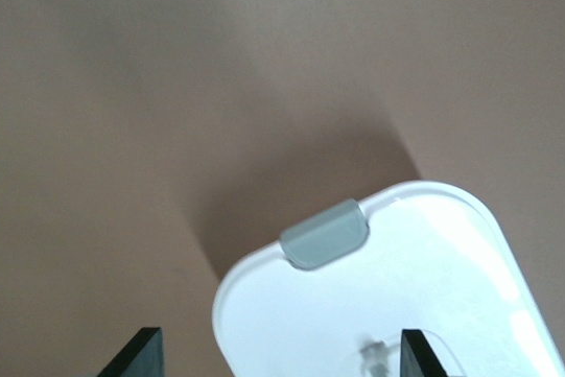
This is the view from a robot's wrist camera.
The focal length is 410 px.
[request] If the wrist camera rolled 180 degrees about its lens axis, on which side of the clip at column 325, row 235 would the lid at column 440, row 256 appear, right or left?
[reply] Left.
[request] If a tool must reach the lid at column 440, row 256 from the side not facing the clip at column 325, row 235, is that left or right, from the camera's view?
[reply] Right.
